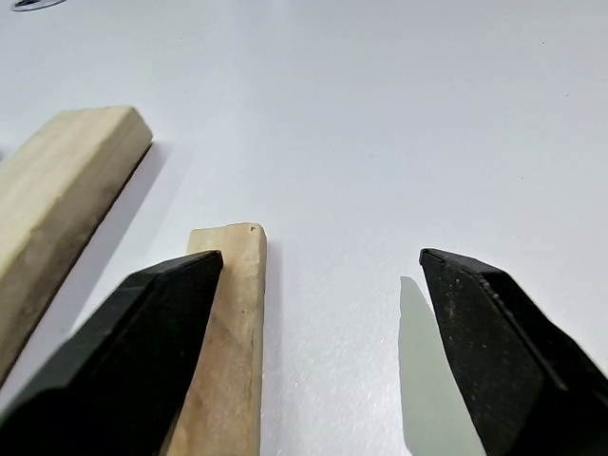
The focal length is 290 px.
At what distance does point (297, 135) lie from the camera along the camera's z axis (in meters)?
0.161

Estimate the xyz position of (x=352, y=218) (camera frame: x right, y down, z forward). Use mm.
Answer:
(17, -11, 132)

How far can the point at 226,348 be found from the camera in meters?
0.089

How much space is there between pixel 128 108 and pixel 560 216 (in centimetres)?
21.8

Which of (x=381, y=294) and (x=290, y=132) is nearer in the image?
(x=381, y=294)

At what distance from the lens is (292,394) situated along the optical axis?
0.093 m

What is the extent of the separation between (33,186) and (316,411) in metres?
0.148

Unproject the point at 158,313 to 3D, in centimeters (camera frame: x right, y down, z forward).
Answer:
(-3.6, 1.6, 6.6)

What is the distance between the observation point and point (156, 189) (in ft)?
0.469

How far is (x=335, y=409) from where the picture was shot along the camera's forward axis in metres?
0.091

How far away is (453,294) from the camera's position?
7.9cm

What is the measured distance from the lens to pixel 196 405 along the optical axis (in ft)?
0.262

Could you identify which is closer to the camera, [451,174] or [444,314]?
[444,314]

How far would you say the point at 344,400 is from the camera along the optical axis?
0.302ft

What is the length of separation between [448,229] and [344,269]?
5.0cm

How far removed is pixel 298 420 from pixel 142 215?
11.2 cm

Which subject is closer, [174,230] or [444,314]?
[444,314]

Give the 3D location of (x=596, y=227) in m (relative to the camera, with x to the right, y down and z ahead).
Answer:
(0.121, -0.006, 0.123)

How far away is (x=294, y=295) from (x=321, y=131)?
3.86 inches

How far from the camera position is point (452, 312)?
80 mm

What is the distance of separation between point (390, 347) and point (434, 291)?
1.01 inches
